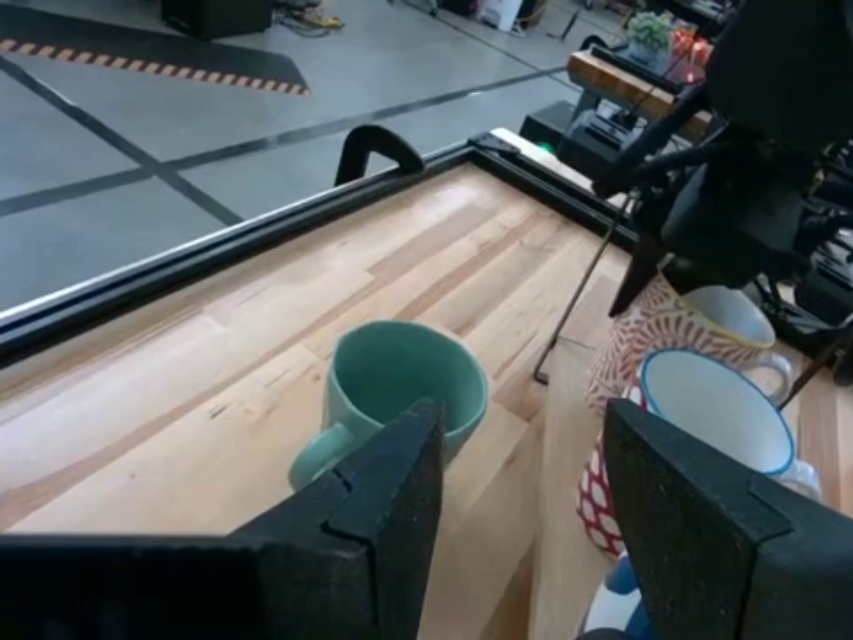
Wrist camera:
Would a rule saying the gripper must be to the left of the teal-green mug, in the camera's view, be satisfied?
A: no
B: yes
A
Viewing the camera frame through a mirror by mistake, on which side of the gripper would the handle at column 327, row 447 seem to be, left or right?
A: left
B: right
B
